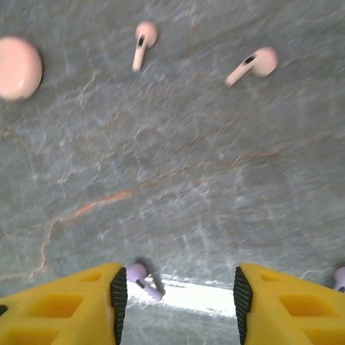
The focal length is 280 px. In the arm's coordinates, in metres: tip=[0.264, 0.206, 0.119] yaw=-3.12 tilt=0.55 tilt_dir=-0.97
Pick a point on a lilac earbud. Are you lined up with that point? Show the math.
Lilac earbud: at (139, 276)
Spot straight below the gripper: (228, 221)
Offset right in the picture ≈ -0.062 m
Offset up in the picture ≈ -0.042 m
Picture right, in the arm's axes = (cos(yaw), sin(yaw)) = (cos(-3.12), sin(-3.12)) = (-1.000, -0.022)
Picture up, in the arm's axes = (-sin(yaw), cos(yaw)) = (0.022, -1.000)
Move = offset right * picture right + offset up * picture up = -0.062 * (-1.000, -0.022) + (-0.042) * (0.022, -1.000) = (0.061, 0.043) m
Target = tip + move = (0.264, 0.206) + (0.061, 0.043) = (0.325, 0.249) m
Length of the move = sqrt(0.061^2 + 0.043^2) = 0.075 m
Lined up (within 0.02 m)? 0.075 >= 0.02, so no
